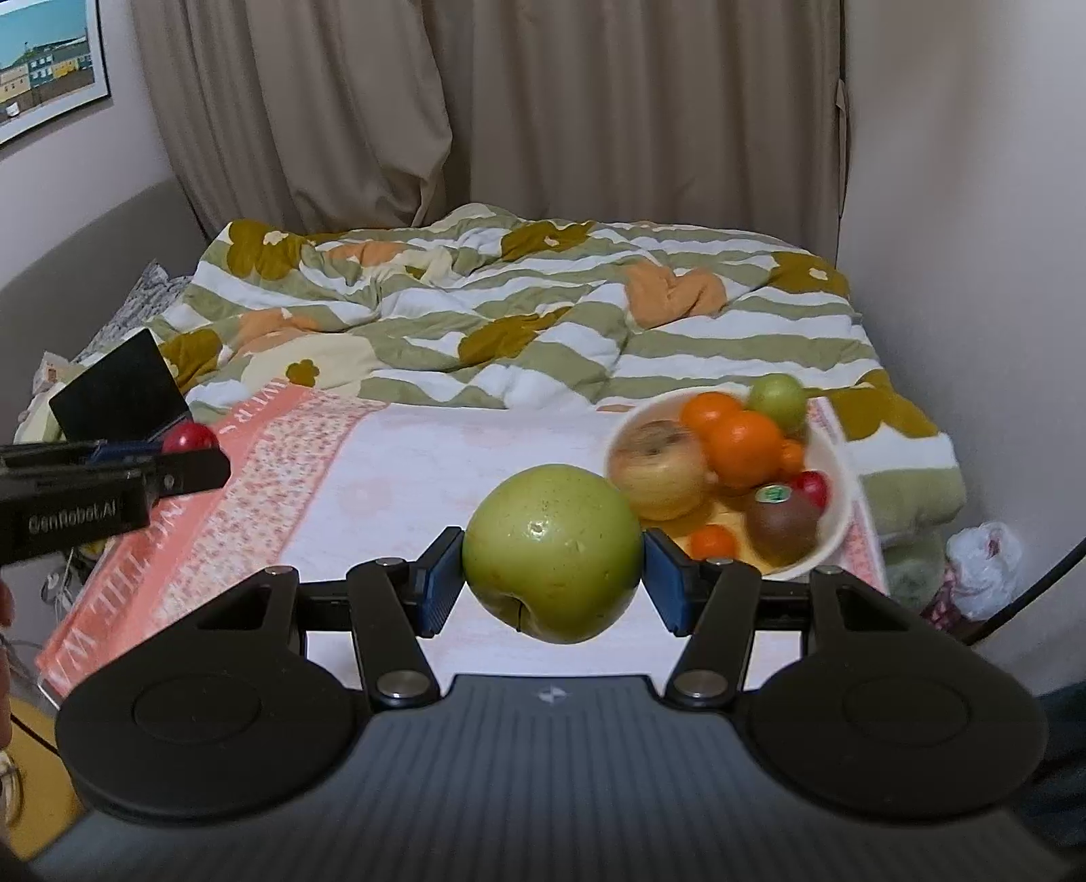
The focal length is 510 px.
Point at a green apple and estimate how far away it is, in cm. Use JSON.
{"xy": [552, 546], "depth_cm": 11.8}
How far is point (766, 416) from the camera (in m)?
0.375
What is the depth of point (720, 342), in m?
0.877
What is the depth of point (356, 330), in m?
1.036
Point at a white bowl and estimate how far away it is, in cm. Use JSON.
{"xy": [823, 457], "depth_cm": 37.7}
